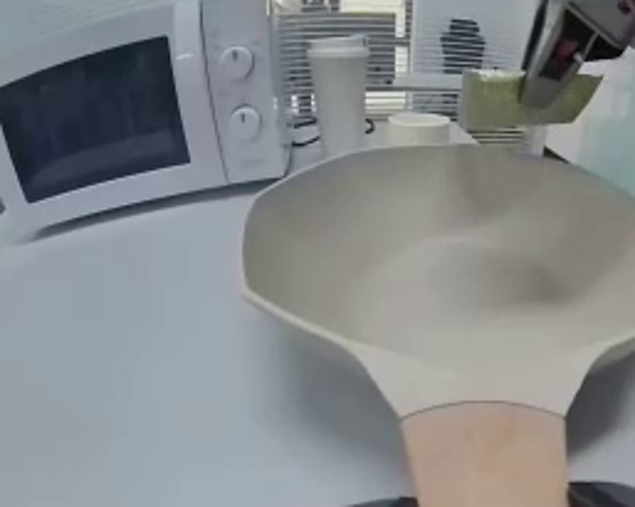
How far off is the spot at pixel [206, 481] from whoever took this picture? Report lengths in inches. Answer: 8.3 in
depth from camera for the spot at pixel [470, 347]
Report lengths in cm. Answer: 24.4 cm
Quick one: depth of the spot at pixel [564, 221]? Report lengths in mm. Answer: 287 mm
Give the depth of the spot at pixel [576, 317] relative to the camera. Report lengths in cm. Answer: 23.1 cm
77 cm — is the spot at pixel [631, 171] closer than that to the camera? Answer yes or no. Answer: No
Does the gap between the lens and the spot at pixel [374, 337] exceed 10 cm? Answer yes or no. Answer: Yes
